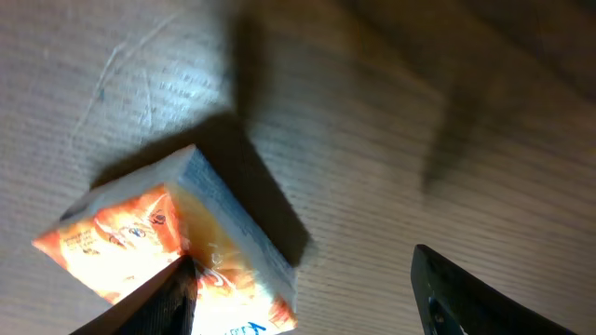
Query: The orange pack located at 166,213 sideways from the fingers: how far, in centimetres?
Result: Left: 3.6 centimetres
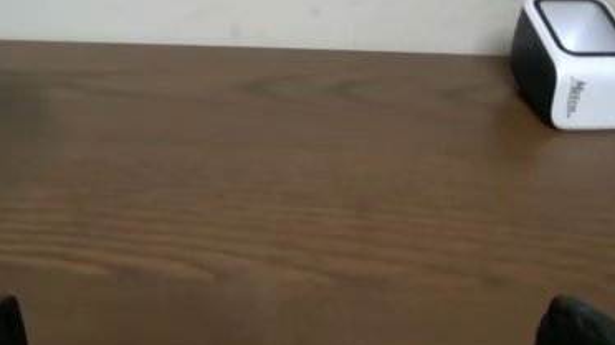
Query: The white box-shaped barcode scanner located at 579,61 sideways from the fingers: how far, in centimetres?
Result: Right: 24.8 centimetres
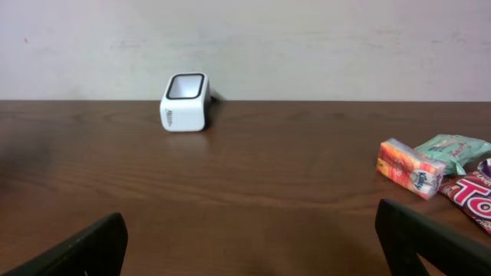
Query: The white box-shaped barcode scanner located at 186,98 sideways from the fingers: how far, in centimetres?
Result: Left: 11.0 centimetres
